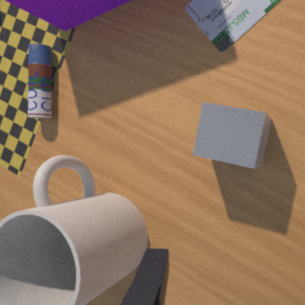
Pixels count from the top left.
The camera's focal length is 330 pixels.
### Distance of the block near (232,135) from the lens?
22.2 cm.

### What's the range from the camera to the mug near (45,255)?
29.6 cm.

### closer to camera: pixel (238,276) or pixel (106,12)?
Pixel (238,276).

